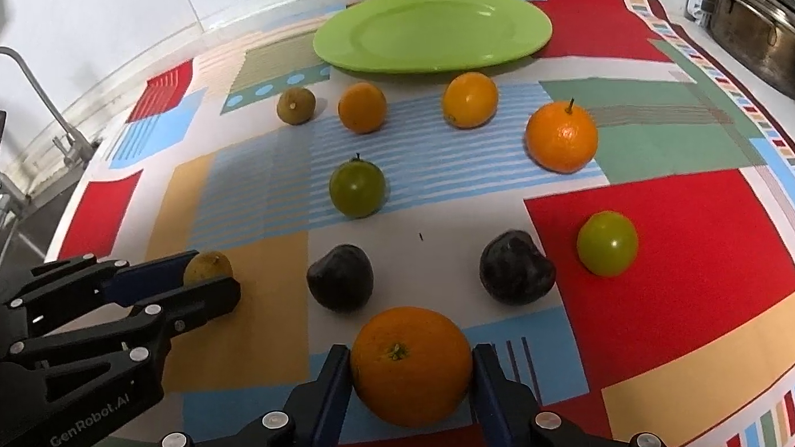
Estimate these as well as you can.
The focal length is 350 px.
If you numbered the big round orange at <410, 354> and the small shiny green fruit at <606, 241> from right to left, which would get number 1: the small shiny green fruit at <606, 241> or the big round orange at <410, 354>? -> The small shiny green fruit
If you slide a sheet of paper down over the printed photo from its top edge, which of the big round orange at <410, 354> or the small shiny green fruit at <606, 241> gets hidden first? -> The small shiny green fruit
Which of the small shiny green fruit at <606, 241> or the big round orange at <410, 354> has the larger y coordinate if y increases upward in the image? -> The small shiny green fruit
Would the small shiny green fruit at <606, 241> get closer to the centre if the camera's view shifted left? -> No
